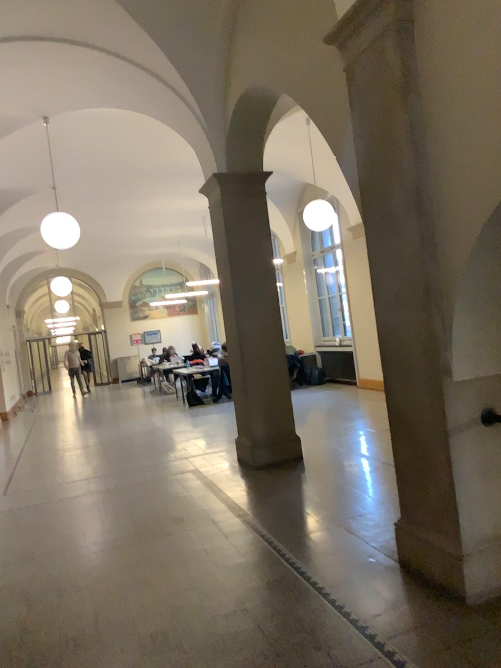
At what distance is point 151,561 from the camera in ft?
12.6

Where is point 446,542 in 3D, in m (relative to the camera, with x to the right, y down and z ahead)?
(1.05, 1.16, 2.96)

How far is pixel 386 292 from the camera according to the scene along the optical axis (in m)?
3.22

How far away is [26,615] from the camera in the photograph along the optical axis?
330cm

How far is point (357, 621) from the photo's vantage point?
9.16 feet

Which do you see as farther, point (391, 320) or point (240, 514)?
point (240, 514)

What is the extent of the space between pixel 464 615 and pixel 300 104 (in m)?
3.54

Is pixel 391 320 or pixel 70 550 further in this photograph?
pixel 70 550

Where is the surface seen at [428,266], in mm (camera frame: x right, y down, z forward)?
(942, -319, 2920)

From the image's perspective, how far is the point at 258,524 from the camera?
167 inches

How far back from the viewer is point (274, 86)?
4.68m

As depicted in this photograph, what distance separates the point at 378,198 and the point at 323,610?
230 cm

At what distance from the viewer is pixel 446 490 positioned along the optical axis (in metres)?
2.99

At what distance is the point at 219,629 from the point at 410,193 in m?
2.50

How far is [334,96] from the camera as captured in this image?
3.74 metres

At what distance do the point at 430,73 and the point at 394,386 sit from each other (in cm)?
170

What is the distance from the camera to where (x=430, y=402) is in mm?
3055

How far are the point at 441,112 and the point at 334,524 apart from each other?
2.89m

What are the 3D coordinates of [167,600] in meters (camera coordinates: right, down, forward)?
(-0.49, 1.61, 3.26)

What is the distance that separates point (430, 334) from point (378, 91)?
1.37m
